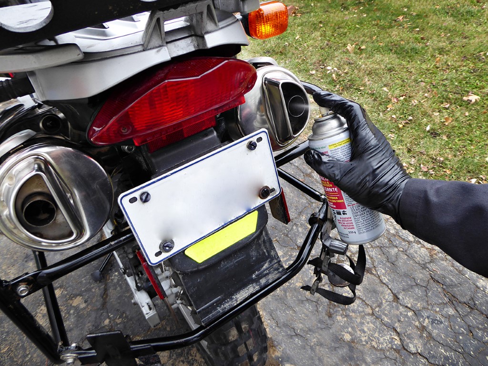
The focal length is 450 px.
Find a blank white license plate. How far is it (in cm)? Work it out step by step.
Position in the image: (200, 197)
Edges: (135, 233), (272, 157)
Apparent size = √((272 − 135)² + (233 − 157)²) = 157 px
Physical size ≈ 19.0 cm
Distance = focal length × physical size ÷ apparent size = 450 × 19.0 ÷ 157 = 54.5 cm
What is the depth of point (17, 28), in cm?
39.4
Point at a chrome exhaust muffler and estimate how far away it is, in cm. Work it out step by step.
Position in the image: (274, 107)
Edges: (240, 137), (292, 74)
Apparent size = √((292 − 240)² + (137 − 74)²) = 82 px
Physical size ≈ 11.7 cm
Distance = focal length × physical size ÷ apparent size = 450 × 11.7 ÷ 82 = 64.2 cm
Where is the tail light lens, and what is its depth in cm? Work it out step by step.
Position in the image: (171, 99)
Edges: (87, 131), (255, 70)
Apparent size = √((255 − 87)² + (131 − 70)²) = 179 px
Physical size ≈ 19.9 cm
Distance = focal length × physical size ÷ apparent size = 450 × 19.9 ÷ 179 = 50.0 cm
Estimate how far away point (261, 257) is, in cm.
62.2
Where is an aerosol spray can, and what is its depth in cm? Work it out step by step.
Position in the image: (339, 200)
Edges: (321, 106), (362, 243)
Apparent size = √((362 − 321)² + (243 − 106)²) = 143 px
Physical size ≈ 20.4 cm
Distance = focal length × physical size ÷ apparent size = 450 × 20.4 ÷ 143 = 64.2 cm
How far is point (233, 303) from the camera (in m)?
0.601
